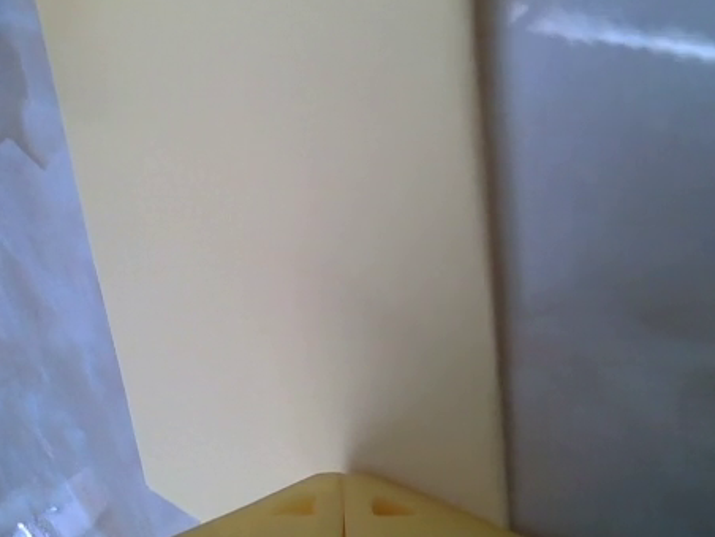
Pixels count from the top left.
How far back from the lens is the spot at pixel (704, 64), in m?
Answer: Roughly 0.048 m.
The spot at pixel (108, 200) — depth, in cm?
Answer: Close to 11.7 cm.
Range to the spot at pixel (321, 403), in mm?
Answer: Looks like 90 mm.
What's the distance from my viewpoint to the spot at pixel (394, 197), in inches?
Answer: Roughly 2.8 in from the viewpoint.
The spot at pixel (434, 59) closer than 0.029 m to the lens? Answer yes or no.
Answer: no
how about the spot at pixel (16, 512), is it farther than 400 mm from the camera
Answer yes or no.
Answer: no
